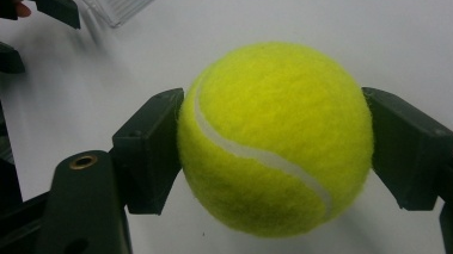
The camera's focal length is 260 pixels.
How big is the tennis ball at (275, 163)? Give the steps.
True size ≈ 6.2 cm
Opposite edges: (275, 42), (275, 236)
Apparent size = 236 − 42 = 194 px
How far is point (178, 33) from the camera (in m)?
0.246
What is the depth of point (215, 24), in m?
0.237
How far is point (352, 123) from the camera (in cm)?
7.8
